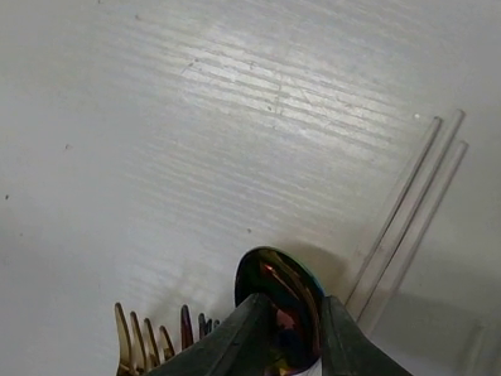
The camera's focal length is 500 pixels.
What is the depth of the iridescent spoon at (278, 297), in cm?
17.3
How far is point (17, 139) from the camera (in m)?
0.19
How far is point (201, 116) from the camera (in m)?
0.17
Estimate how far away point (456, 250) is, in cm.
16.3
